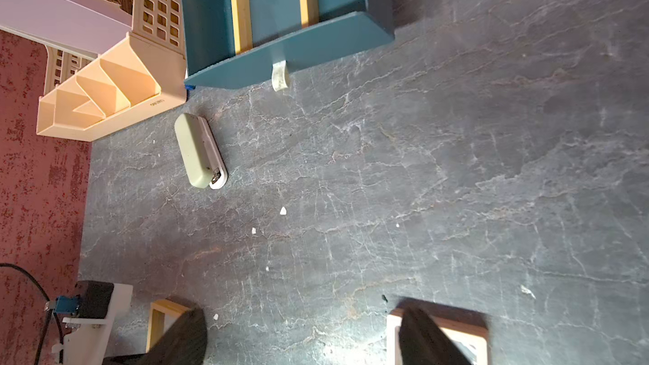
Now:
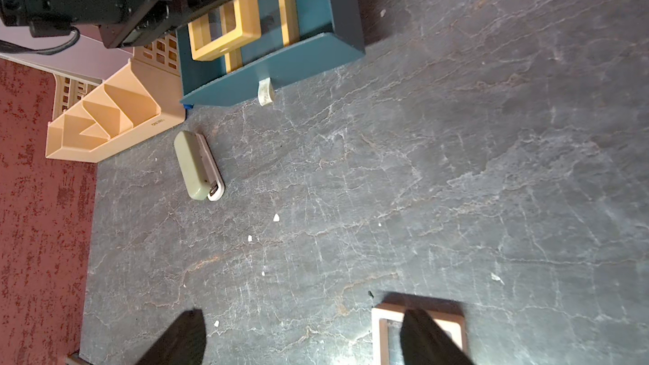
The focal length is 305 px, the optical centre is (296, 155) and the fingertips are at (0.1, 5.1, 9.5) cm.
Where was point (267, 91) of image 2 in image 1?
[281, 75]
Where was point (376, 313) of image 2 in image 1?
[392, 321]
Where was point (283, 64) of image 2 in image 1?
[301, 45]
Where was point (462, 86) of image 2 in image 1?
[498, 80]
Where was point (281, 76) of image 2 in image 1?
[298, 59]
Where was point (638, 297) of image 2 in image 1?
out of view
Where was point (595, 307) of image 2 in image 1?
[639, 330]
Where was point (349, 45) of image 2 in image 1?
[380, 27]
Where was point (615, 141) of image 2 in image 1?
out of view
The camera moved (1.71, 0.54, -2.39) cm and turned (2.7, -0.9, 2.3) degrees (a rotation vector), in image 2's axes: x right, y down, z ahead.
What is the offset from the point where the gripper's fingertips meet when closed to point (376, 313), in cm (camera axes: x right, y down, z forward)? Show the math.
In image 1: (392, 321)
Lens distortion: small
Corrected for the turn = (392, 321) rotated by (-2.7, 0.9, -2.3) degrees = (407, 337)
Shift in x = 407 - 376 = 31 px
Pixels from centre = 407 - 296 = 111 px
Depth = (focal length * move right - pixels from centre * move ahead) / shift = (305 * 1.71 - 111 * (-2.39)) / 31 = (521.55 - (-265.29)) / 31 = 786.84 / 31 = 25.4 cm
Right of the camera: about 6.7 cm
Down from the camera: about 12.3 cm
From the fingertips = (right, down, depth) - fingertips = (6.7, 12.3, 25.4) - (0.1, 5.1, 9.5) = (6.6, 7.2, 15.9) cm
If I closed now, would that point be between the fingertips? no
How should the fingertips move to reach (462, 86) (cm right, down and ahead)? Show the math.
In image 1: (498, 80)
Lens distortion: small
Corrected for the turn = (498, 80) rotated by (-2.7, 0.9, -2.3) degrees = (500, 86)
Shift in x = 500 - 462 = 38 px
Pixels from centre = 500 - 296 = 204 px
Depth = (focal length * move right - pixels from centre * move ahead) / shift = (305 * 1.71 - 204 * (-2.39)) / 38 = (521.55 - (-487.56)) / 38 = 1009.11 / 38 = 26.6 cm
Right of the camera: about 14.5 cm
Down from the camera: about -5.6 cm
From the fingertips = (right, down, depth) - fingertips = (14.5, -5.6, 26.6) - (0.1, 5.1, 9.5) = (14.4, -10.7, 17.1) cm
If I closed now, would that point be between the fingertips? no
